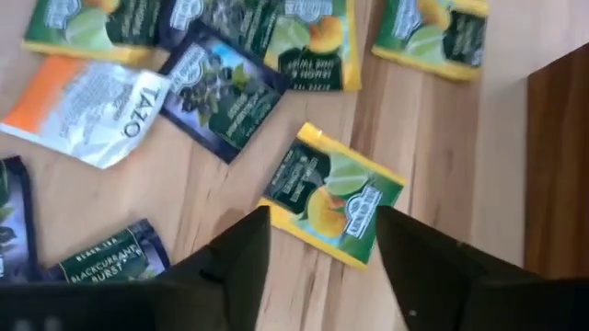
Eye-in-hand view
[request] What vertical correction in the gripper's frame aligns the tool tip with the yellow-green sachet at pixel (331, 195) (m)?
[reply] 0.027 m down
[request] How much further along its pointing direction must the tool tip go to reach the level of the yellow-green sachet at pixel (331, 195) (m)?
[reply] 0.073 m
